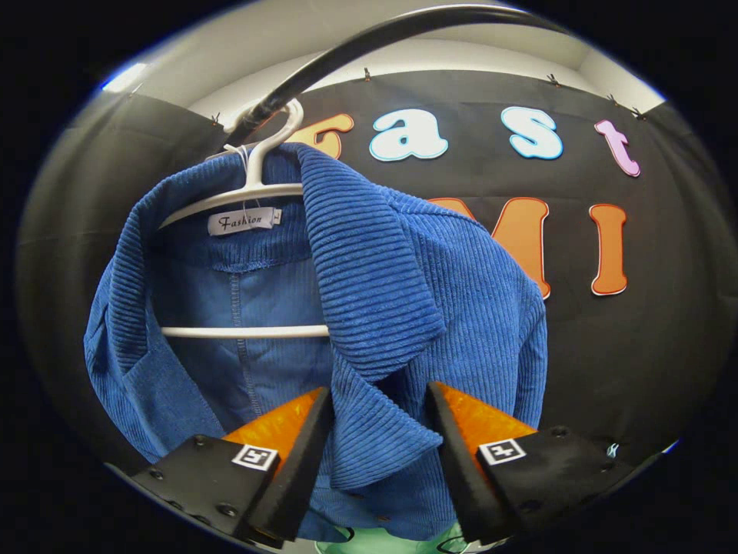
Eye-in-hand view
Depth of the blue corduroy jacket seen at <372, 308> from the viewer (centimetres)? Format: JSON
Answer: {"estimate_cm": 10.4}
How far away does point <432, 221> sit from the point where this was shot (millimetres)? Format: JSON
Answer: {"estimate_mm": 140}
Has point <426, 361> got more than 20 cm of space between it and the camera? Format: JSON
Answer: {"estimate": false}
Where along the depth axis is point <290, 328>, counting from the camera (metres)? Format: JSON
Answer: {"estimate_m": 0.143}
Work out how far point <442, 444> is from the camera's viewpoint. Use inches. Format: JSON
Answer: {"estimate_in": 3.0}
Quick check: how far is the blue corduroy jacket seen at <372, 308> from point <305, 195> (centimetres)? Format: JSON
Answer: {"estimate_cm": 7.2}
